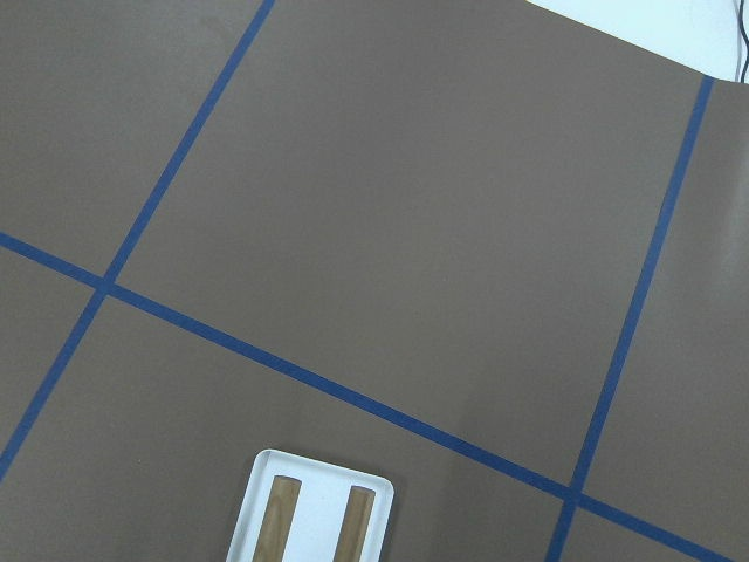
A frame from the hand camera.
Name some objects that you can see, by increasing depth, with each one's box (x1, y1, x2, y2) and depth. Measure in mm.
1. brown wooden block: [334, 486, 376, 562], 306 mm
2. white tray: [227, 450, 394, 562], 400 mm

